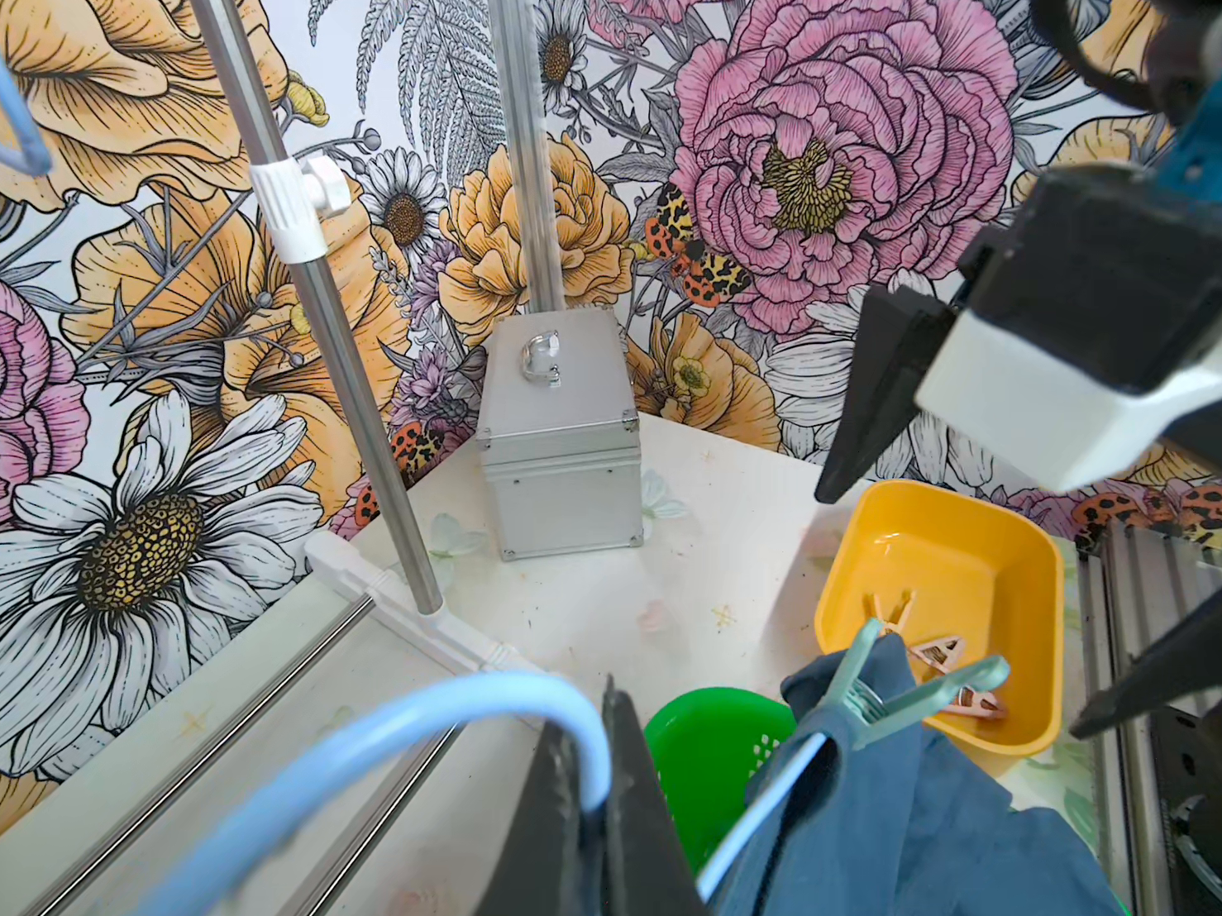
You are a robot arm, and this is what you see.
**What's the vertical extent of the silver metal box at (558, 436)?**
17.4 centimetres

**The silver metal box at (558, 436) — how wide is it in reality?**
15.2 centimetres

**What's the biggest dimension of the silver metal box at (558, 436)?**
28.1 centimetres

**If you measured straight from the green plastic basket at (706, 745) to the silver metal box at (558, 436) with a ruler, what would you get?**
27.3 centimetres

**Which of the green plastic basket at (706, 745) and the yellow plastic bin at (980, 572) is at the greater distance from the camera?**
the yellow plastic bin

